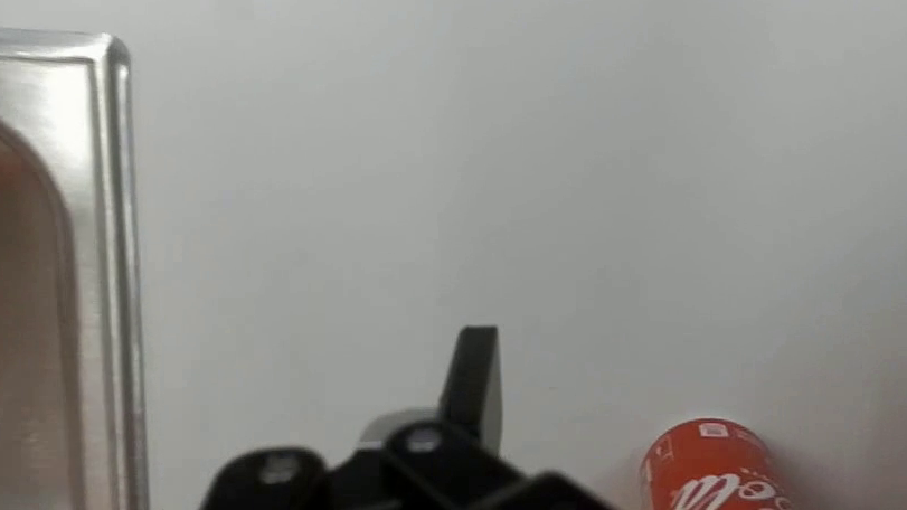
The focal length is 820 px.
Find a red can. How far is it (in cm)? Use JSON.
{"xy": [715, 496], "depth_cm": 28.1}
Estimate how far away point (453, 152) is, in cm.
32.0
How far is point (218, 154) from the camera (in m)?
0.326
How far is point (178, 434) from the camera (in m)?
0.352
